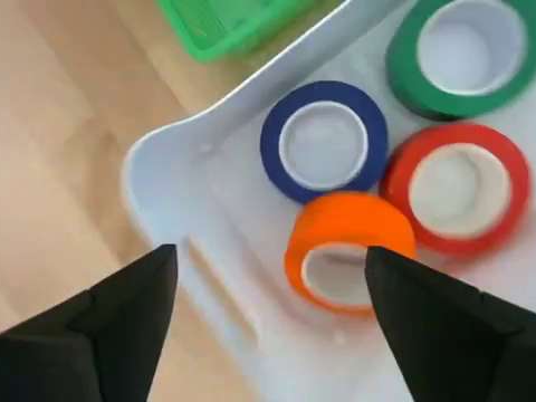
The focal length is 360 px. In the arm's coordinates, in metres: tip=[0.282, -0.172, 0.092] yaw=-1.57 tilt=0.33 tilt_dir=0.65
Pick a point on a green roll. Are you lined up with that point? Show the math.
Green roll: at (467, 48)
Where the gripper would land: (291, 225)
Gap right in the picture ≈ 0.078 m
Gap up in the picture ≈ 0.082 m
Picture right, in the arm's axes = (cos(yaw), sin(yaw)) = (cos(-1.57), sin(-1.57)) = (0.001, -1.000)
Picture up, in the arm's axes = (-sin(yaw), cos(yaw)) = (1.000, 0.001)
Move = gap right · picture right + gap up · picture up = 0.078 · (0.001, -1.000) + 0.082 · (1.000, 0.001) = (0.082, -0.078) m
Goal = tip + move = (0.282, -0.172) + (0.082, -0.078) = (0.364, -0.250) m
Length of the move = √(0.082² + (-0.078)²) = 0.113 m
Lined up (within 0.02 m)? 0.113 ≥ 0.02, so no
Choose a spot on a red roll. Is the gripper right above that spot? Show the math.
Red roll: at (467, 236)
Where the gripper would land: (291, 225)
Gap right in the picture ≈ 0.081 m
Gap up in the picture ≈ -0.004 m
Picture right, in the arm's axes = (cos(yaw), sin(yaw)) = (cos(-1.57), sin(-1.57)) = (0.001, -1.000)
Picture up, in the arm's axes = (-sin(yaw), cos(yaw)) = (1.000, 0.001)
Move = gap right · picture right + gap up · picture up = 0.081 · (0.001, -1.000) + (-0.004) · (1.000, 0.001) = (-0.004, -0.081) m
Goal = tip + move = (0.282, -0.172) + (-0.004, -0.081) = (0.278, -0.253) m
Length of the move = √((-0.004)² + (-0.081)²) = 0.081 m
Lined up (within 0.02 m)? 0.081 ≥ 0.02, so no
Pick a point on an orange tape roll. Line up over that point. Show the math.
Orange tape roll: at (347, 222)
Where the gripper would land: (291, 225)
Gap right in the picture ≈ 0.025 m
Gap up in the picture ≈ 0.004 m
Picture right, in the arm's axes = (cos(yaw), sin(yaw)) = (cos(-1.57), sin(-1.57)) = (0.001, -1.000)
Picture up, in the arm's axes = (-sin(yaw), cos(yaw)) = (1.000, 0.001)
Move = gap right · picture right + gap up · picture up = 0.025 · (0.001, -1.000) + 0.004 · (1.000, 0.001) = (0.004, -0.025) m
Goal = tip + move = (0.282, -0.172) + (0.004, -0.025) = (0.286, -0.197) m
Length of the move = √(0.004² + (-0.025)²) = 0.025 m
Already lined up (within 0.02 m)? 0.025 ≥ 0.02, so no
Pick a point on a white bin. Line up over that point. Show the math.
White bin: at (201, 195)
Where the gripper would land: (291, 225)
Gap right in the picture ≈ -0.056 m
Gap up in the picture ≈ 0.010 m
Picture right, in the arm's axes = (cos(yaw), sin(yaw)) = (cos(-1.57), sin(-1.57)) = (0.001, -1.000)
Picture up, in the arm's axes = (-sin(yaw), cos(yaw)) = (1.000, 0.001)
Move = gap right · picture right + gap up · picture up = -0.056 · (0.001, -1.000) + 0.010 · (1.000, 0.001) = (0.010, 0.056) m
Goal = tip + move = (0.282, -0.172) + (0.010, 0.056) = (0.292, -0.116) m
Length of the move = √(0.010² + 0.056²) = 0.057 m
Already lined up (within 0.02 m)? 0.057 ≥ 0.02, so no
